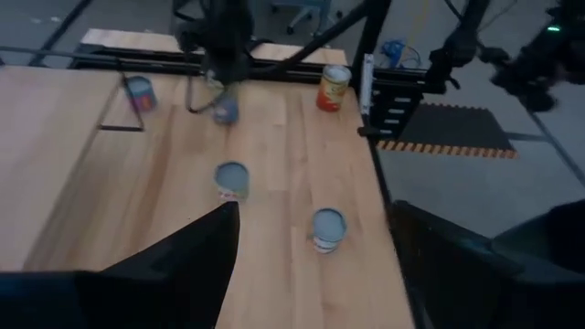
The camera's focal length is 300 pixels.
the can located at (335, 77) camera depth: 70.2cm
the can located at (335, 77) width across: 6.2cm
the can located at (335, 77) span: 11.3cm
